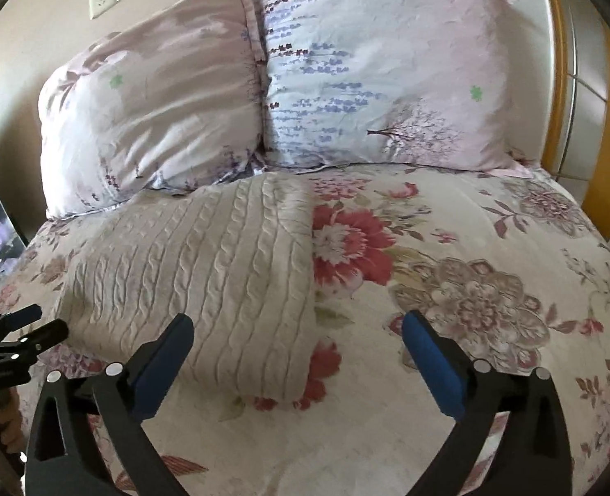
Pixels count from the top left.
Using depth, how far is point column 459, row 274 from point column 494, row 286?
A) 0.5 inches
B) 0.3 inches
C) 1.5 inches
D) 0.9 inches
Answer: C)
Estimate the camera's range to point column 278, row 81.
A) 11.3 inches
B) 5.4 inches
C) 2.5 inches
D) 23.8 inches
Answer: A)
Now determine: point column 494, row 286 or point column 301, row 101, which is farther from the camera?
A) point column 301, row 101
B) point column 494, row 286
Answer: A)
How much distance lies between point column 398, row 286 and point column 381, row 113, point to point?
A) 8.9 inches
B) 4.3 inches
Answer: A)
